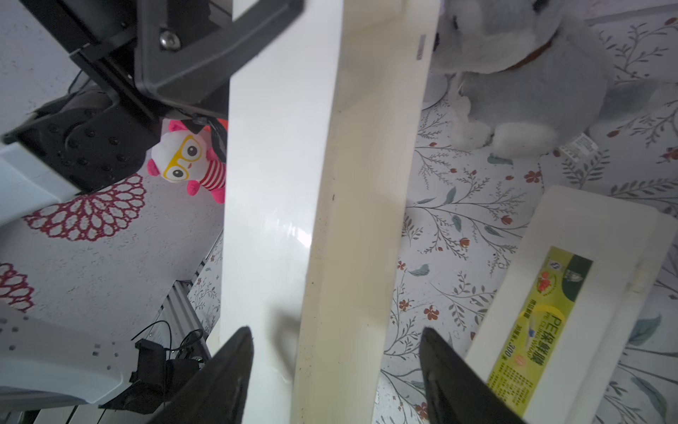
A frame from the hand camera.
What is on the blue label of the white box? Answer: The label on the white box is actually yellow and green, not blue.
Say how much deeper the grey plush at (x=531, y=73) sits than the spot at pixel (x=235, y=344). Roughly is fine. Answer: Approx. 15 cm
I'd like the distance from the camera to the spot at pixel (x=455, y=86). Roughly is fine. Answer: Approx. 29 cm
Tell me how far into the scene the spot at pixel (x=435, y=111) sits, measured from the camera. Roughly is fine. Answer: Approx. 42 cm
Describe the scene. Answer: A gripper is over a pale surface with a floral pattern, with a large white box-like object close to the camera. A grey plush toy and a white box with a yellow and green label are on the right. On the left are a small pink and white toy with yellow glasses and some red lacy round pieces.
how far apart the spot at pixel (x=235, y=344) and the grey plush at (x=531, y=73)
Roughly is fine. Answer: Approx. 32 cm
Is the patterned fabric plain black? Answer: No, it's pale with a floral print.
